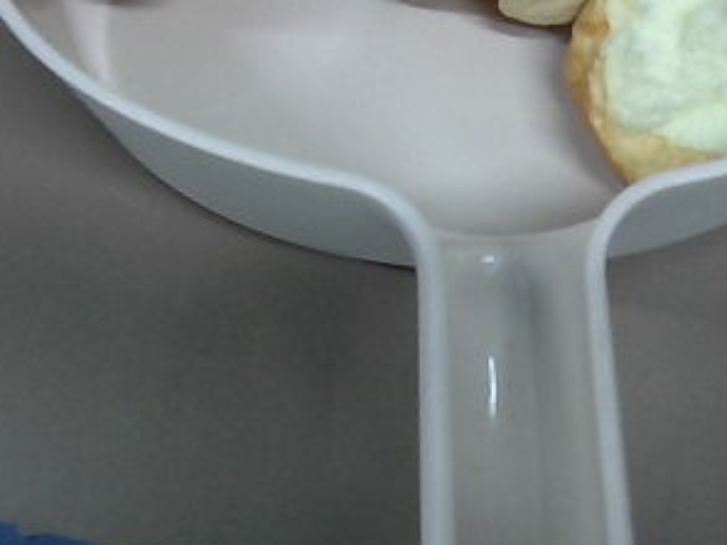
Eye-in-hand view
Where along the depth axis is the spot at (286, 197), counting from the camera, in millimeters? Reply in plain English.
The spot at (286, 197) lies at roughly 189 mm from the camera.
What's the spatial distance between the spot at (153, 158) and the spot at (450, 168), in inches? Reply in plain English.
The vector from the spot at (153, 158) to the spot at (450, 168) has a length of 2.2 in.
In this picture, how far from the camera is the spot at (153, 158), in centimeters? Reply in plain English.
The z-distance from the camera to the spot at (153, 158) is 20.2 cm.
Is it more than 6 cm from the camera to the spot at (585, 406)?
yes
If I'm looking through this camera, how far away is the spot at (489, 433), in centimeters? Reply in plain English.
From the viewpoint of this photo, the spot at (489, 433) is 14.8 cm away.
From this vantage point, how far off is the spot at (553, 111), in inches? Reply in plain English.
Looking through the camera, the spot at (553, 111) is about 8.7 in away.
